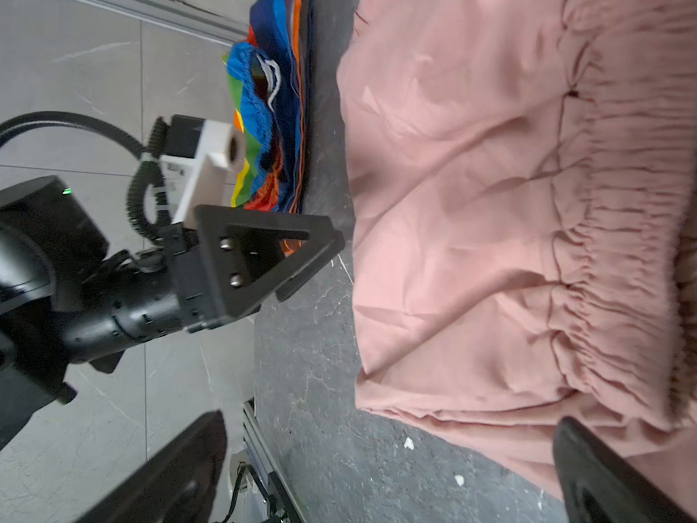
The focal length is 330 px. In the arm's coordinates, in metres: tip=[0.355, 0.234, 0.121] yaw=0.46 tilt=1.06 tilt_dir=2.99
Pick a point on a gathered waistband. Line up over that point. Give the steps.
Gathered waistband: at (619, 229)
Going straight down, the gripper lands at: (537, 376)
Offset right in the picture ≈ 0.035 m
Offset up in the picture ≈ 0.054 m
Picture right, in the arm's axes = (cos(yaw), sin(yaw)) = (cos(0.46), sin(0.46)) = (0.896, 0.444)
Picture up, in the arm's axes = (-sin(yaw), cos(yaw)) = (-0.444, 0.896)
Move = offset right * picture right + offset up * picture up = 0.035 * (0.896, 0.444) + 0.054 * (-0.444, 0.896) = (0.007, 0.064) m
New position = tip + move = (0.355, 0.234) + (0.007, 0.064) = (0.362, 0.298) m
Length of the move = sqrt(0.007^2 + 0.064^2) = 0.064 m
Lined up before the move (within 0.02 m)? 0.064 >= 0.02, so no
